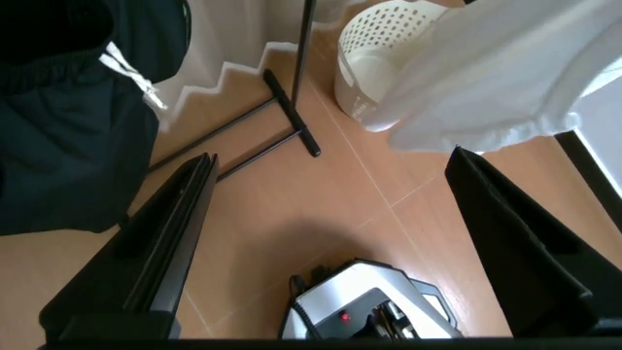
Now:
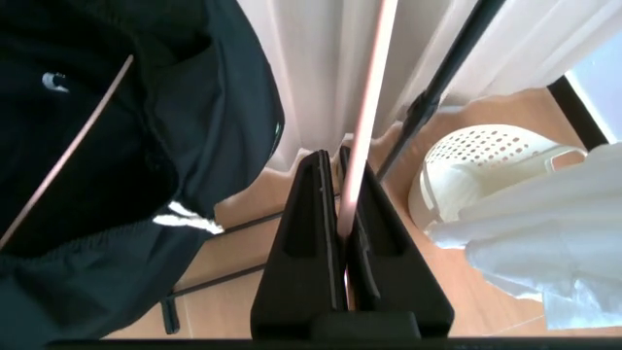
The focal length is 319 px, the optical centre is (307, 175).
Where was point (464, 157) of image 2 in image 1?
[376, 42]
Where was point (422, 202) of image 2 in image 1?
[345, 86]
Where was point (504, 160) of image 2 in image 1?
[409, 36]
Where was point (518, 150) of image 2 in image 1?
[418, 22]
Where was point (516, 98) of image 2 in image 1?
out of view
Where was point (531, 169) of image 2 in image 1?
[431, 38]
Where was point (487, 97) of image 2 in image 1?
out of view
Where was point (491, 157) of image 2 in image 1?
[398, 35]
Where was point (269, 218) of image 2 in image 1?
[210, 137]
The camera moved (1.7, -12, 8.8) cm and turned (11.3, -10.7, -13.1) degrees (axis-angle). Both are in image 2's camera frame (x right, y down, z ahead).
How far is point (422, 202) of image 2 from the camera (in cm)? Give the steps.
In image 1: (345, 86)
Lens distortion: small
Corrected for the turn = (345, 86) rotated by (-11.3, 10.7, 13.1) degrees = (418, 166)
Parallax in y = 166 − 202 = -36 px
Pixels from centre = 166 − 175 = -9 px
Depth = (focal length × move down − pixels from centre × move ahead) / parallax = (319 × (-12) − (-9) × 8.8) / (-36) = (-3828 − (-79.2)) / (-36) = -3748.8 / (-36) = 104.1 cm
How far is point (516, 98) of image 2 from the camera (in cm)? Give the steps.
In image 1: out of view, so can't triangulate
Estimated depth ≈ 138.8 cm
